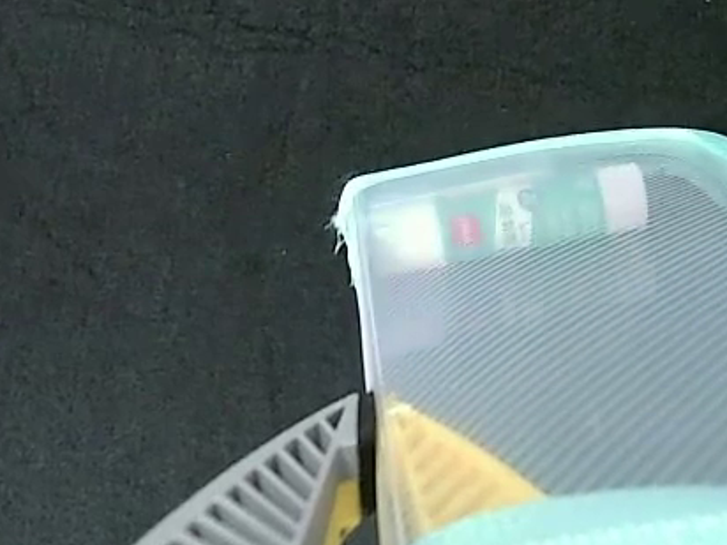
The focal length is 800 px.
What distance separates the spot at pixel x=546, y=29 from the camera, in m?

0.258 m.

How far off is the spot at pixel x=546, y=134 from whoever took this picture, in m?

0.260 m.

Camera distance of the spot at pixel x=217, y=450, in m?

0.273 m.

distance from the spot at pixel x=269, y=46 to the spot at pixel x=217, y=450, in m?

0.135 m.

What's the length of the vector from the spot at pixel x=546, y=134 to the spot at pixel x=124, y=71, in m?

0.140 m.

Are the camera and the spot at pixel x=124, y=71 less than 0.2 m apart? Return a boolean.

False

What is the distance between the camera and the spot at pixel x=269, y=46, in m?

0.267 m.

